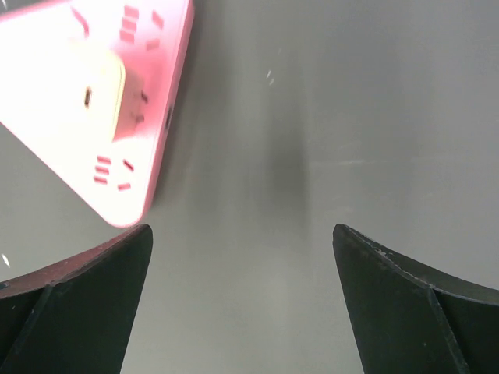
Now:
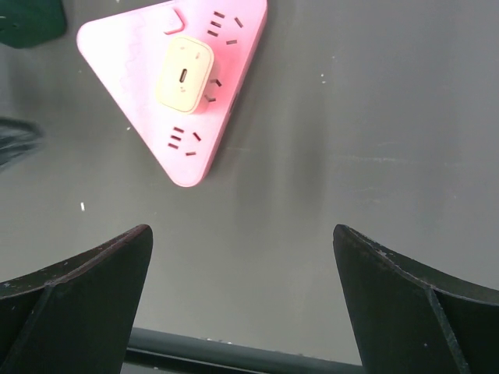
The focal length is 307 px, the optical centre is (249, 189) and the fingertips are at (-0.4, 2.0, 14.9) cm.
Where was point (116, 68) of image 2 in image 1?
[12, 95]
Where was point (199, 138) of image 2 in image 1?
[131, 166]
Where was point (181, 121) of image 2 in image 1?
[105, 150]
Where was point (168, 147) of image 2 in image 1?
[94, 183]
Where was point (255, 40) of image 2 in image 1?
[181, 42]
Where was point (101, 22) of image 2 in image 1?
out of view
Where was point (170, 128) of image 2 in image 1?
[93, 160]
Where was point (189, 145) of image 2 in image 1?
[121, 176]
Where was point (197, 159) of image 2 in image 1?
[133, 191]
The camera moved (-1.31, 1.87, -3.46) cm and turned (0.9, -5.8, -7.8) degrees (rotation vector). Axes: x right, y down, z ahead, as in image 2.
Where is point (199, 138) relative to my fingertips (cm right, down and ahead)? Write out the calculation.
Match in image 1: (131, 166)
Lens distortion: small
Corrected for the turn = (131, 166) rotated by (-0.9, 5.8, 7.8) degrees = (169, 158)
Shift in x = 169 − 199 = -30 px
Pixels from centre = 169 − 249 = -80 px
Depth = (focal length × move right − pixels from centre × move ahead) ÷ shift = (307 × (-1.31) − (-80) × (-3.46)) ÷ (-30) = (-402.17 − 276.8) ÷ (-30) = -678.97 ÷ (-30) = 22.6 cm
Right of the camera = (x − centre x) × depth ÷ focal length = (199 − 249) × 22.6 ÷ 307 = -3.7 cm
Down from the camera = (y − centre y) × depth ÷ focal length = (138 − 189) × 22.6 ÷ 307 = -3.8 cm
Offset = (right, down, depth) − fingertips = (-3.7, -3.8, 22.6) − (-0.4, 2.0, 14.9) = (-3.3, -5.8, 7.7) cm
Between the fingers? no
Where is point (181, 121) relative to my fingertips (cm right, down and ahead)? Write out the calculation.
Match in image 1: (105, 150)
Lens distortion: small
Corrected for the turn = (105, 150) rotated by (-0.9, 5.8, 7.8) degrees = (147, 140)
Shift in x = 147 − 181 = -34 px
Pixels from centre = 147 − 249 = -102 px
Depth = (focal length × move right − pixels from centre × move ahead) ÷ shift = (307 × (-1.31) − (-102) × (-3.46)) ÷ (-34) = (-402.17 − 352.92) ÷ (-34) = -755.09 ÷ (-34) = 22.2 cm
Right of the camera = (x − centre x) × depth ÷ focal length = (181 − 249) × 22.2 ÷ 307 = -4.9 cm
Down from the camera = (y − centre y) × depth ÷ focal length = (121 − 189) × 22.2 ÷ 307 = -4.9 cm
Offset = (right, down, depth) − fingertips = (-4.9, -4.9, 22.2) − (-0.4, 2.0, 14.9) = (-4.5, -6.9, 7.3) cm
Between the fingers? no
